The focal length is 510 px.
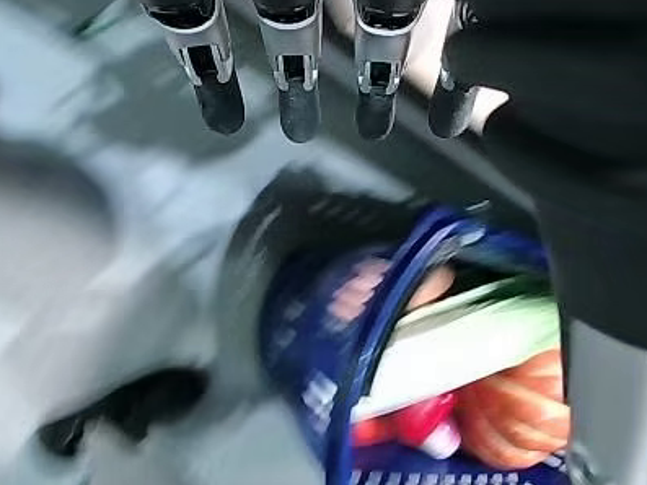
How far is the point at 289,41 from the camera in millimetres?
153

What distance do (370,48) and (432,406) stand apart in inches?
19.30

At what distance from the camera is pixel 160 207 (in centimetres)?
62.8

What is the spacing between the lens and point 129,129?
60.4 cm

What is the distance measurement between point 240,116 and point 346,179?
0.509m

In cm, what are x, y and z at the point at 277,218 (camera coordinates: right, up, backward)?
(-6.0, 3.1, -67.8)

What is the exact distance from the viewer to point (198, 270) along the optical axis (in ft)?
2.153

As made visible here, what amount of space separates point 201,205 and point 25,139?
0.199 m

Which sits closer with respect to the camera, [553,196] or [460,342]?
[553,196]

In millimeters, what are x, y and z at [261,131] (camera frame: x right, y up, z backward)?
(-77, 140, -644)

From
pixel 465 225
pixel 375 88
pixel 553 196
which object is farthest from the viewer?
pixel 465 225

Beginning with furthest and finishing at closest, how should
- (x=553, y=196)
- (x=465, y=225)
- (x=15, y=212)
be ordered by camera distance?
(x=15, y=212) > (x=465, y=225) > (x=553, y=196)

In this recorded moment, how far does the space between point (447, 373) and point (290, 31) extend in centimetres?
42.6

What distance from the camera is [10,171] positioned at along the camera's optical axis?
577mm

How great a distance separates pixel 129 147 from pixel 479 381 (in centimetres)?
48.7

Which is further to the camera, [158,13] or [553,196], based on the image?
[158,13]

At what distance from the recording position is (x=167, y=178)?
626 mm

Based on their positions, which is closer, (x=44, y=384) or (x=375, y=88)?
(x=375, y=88)

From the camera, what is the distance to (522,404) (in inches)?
21.79

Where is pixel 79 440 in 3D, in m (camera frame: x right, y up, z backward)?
(-0.294, -0.239, -0.630)

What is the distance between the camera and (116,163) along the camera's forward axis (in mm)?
607

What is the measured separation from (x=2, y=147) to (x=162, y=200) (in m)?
0.172

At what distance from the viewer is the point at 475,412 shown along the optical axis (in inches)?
22.91
